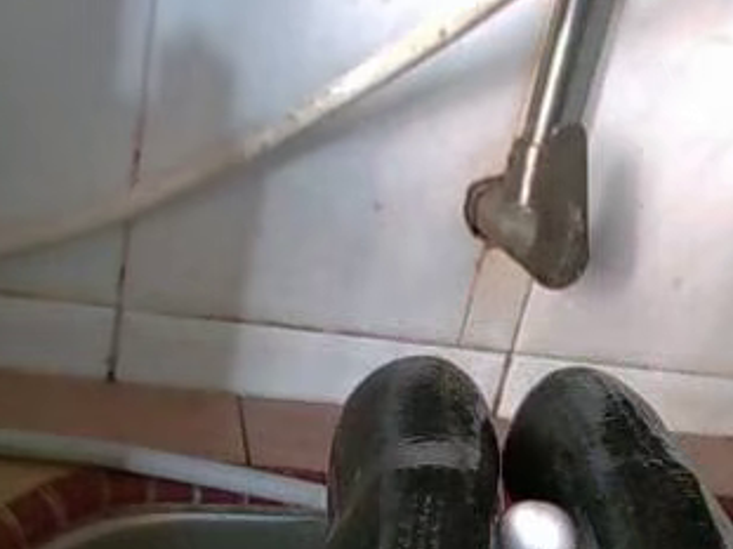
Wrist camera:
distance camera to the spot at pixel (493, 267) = 0.46 metres
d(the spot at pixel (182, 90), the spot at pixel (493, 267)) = 0.16 metres
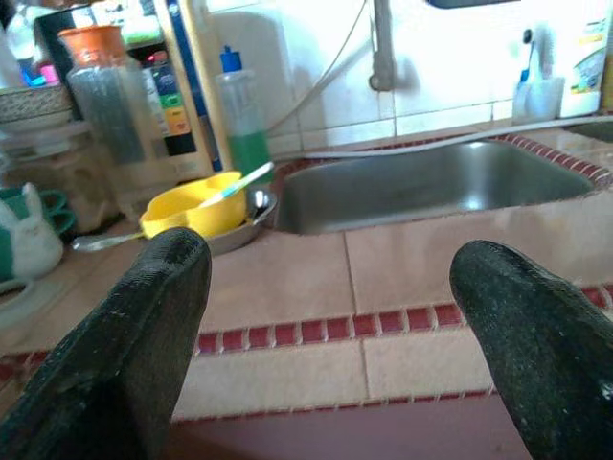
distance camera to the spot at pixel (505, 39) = 0.70 metres
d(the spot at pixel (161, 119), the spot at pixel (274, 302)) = 0.41 metres
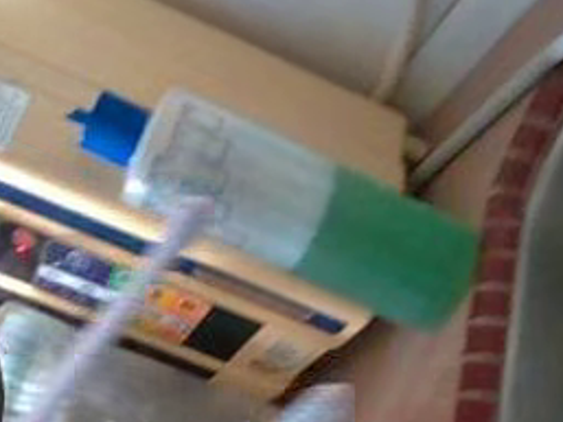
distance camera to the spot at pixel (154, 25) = 0.52 metres
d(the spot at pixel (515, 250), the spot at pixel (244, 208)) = 0.13 metres
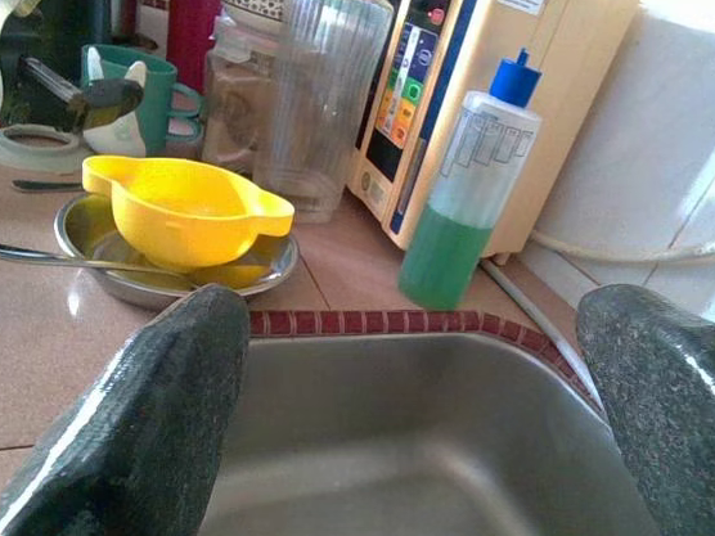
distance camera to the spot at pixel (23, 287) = 0.32 metres
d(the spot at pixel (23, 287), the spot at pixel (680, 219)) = 0.49 metres
